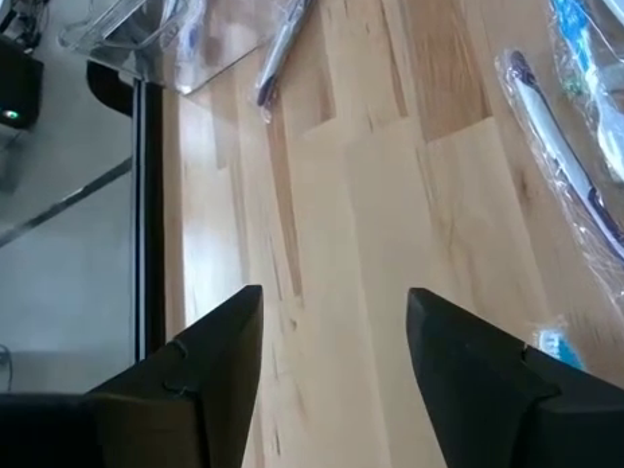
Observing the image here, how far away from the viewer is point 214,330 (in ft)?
0.260

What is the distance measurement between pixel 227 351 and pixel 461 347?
4.2 centimetres

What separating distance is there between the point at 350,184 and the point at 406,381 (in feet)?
0.401

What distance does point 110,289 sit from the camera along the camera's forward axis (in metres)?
2.013

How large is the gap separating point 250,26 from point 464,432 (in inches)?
14.50

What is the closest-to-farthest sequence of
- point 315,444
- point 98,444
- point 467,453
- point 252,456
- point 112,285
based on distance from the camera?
point 98,444 → point 467,453 → point 315,444 → point 252,456 → point 112,285

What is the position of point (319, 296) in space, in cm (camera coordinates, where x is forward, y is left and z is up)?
(27.5, -0.5, -3.9)

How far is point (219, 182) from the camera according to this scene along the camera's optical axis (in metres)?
0.354

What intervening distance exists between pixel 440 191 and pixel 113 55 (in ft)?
0.902

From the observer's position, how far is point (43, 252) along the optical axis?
8.242 feet

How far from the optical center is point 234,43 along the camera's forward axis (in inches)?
14.82

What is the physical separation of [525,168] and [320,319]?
142 mm

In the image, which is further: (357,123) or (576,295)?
(357,123)

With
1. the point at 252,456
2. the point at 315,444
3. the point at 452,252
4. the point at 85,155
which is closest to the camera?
the point at 452,252

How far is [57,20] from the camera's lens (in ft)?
10.510

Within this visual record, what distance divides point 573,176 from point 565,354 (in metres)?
0.080

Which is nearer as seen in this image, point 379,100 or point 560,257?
point 560,257

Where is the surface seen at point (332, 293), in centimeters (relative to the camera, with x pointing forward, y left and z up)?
(26.9, -1.3, -3.7)

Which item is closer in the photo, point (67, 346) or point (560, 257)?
point (560, 257)

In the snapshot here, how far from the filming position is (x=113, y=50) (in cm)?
33.4

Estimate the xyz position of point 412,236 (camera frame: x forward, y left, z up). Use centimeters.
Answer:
(24.6, -5.6, -0.1)

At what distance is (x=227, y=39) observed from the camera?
382mm

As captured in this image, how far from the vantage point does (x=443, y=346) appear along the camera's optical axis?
86mm
